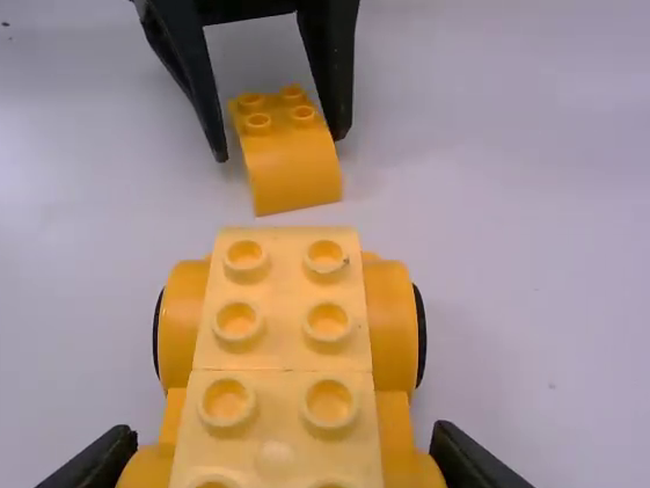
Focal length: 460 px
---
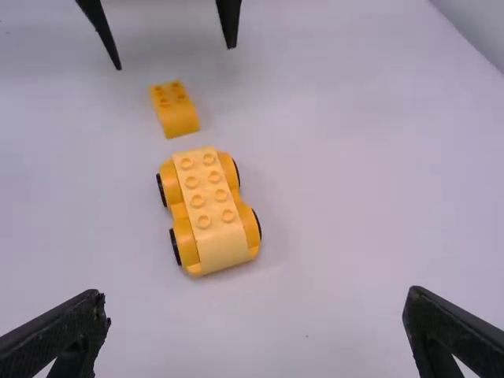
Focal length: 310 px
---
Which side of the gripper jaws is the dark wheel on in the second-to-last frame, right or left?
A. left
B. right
B.
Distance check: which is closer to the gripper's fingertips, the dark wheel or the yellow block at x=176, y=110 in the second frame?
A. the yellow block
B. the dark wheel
B.
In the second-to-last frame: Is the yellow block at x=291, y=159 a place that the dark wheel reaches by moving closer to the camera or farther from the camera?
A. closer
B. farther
B.
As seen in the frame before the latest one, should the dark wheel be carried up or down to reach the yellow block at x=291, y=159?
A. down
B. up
B.
